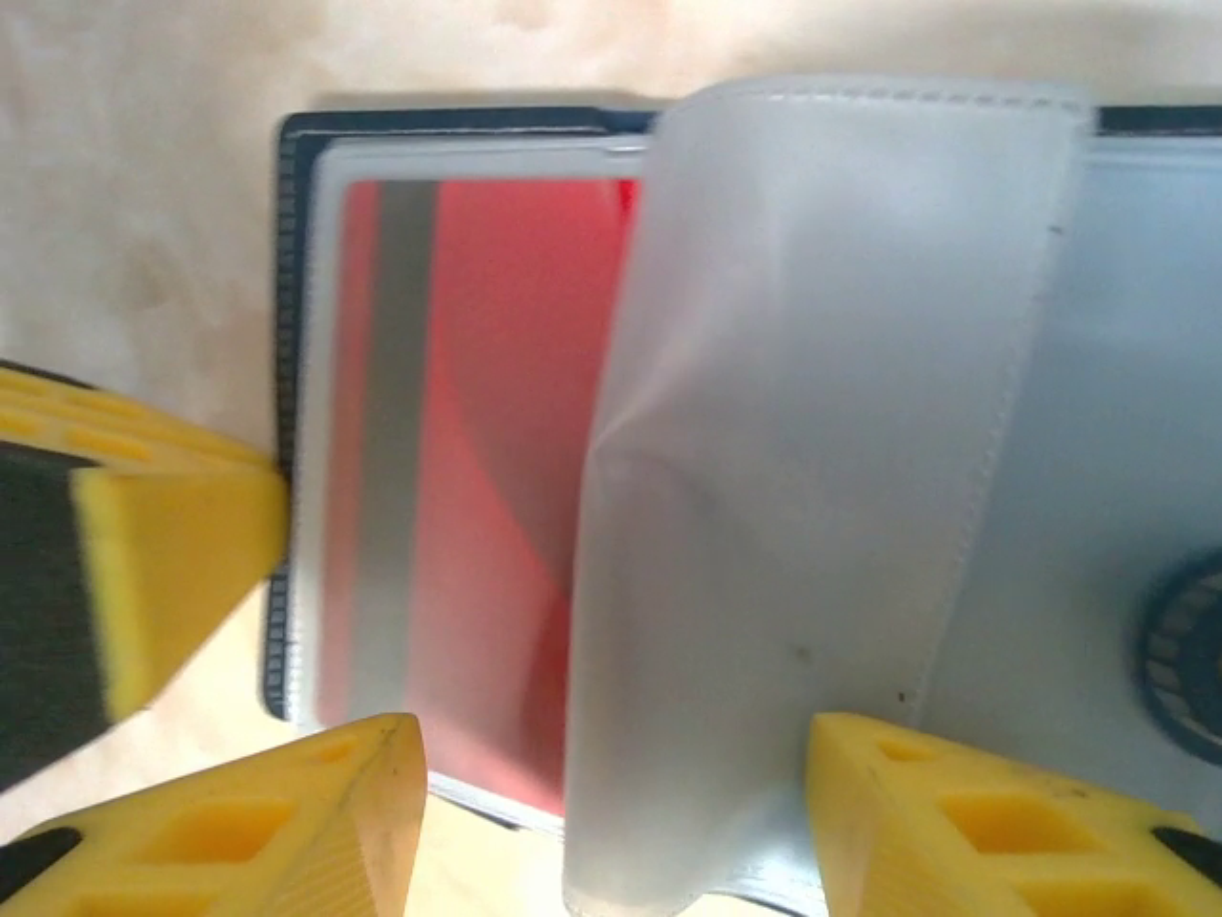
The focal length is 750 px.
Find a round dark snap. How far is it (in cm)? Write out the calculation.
Position in the image: (1192, 660)
Edges: (1178, 568), (1178, 744)
Apparent size = 744 − 568 = 176 px
Physical size ≈ 1.9 cm
Depth = focal length × physical size / apparent size = 750 × 1.9 / 176 = 8.1 cm
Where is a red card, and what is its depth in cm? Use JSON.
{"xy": [478, 421], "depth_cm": 10.9}
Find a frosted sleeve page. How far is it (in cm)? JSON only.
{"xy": [821, 440], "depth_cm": 8.7}
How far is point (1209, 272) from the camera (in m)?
0.076
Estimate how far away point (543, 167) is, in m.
0.102
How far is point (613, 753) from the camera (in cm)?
10.2
